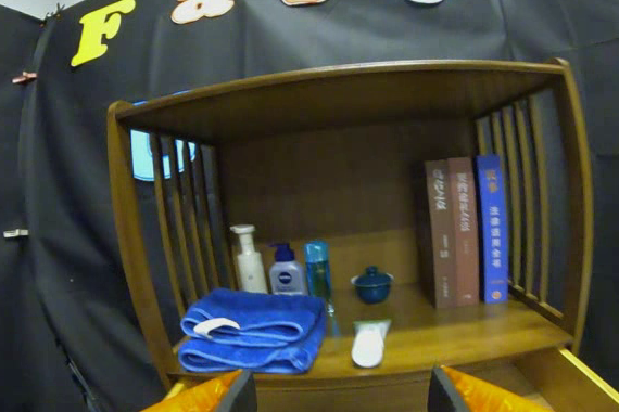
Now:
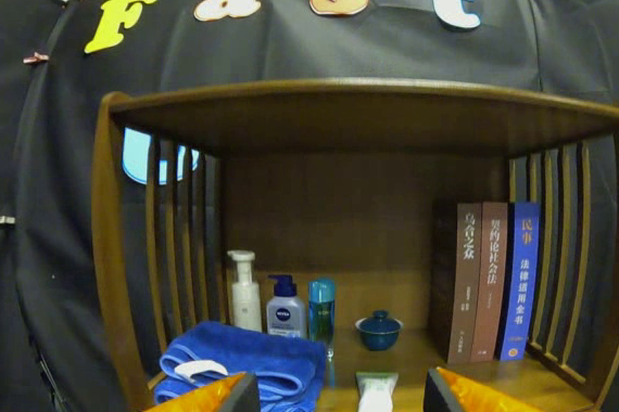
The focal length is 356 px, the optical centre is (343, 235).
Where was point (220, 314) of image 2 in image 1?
[230, 284]
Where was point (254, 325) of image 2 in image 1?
[260, 289]
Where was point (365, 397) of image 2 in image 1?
[359, 337]
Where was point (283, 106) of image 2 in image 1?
[258, 97]
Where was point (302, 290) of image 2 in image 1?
[299, 254]
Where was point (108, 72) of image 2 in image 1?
[96, 81]
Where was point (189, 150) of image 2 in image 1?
[186, 143]
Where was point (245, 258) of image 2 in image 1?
[246, 231]
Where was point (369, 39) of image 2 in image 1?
[341, 23]
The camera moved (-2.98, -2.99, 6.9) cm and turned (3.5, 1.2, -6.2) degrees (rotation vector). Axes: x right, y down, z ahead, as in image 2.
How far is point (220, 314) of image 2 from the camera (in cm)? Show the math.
Same point in image 1: (230, 284)
Lens distortion: too large to triangulate
Depth ~ 57.9 cm
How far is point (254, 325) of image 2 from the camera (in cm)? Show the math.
Same point in image 1: (260, 289)
Lens distortion: too large to triangulate
Depth ~ 51.3 cm
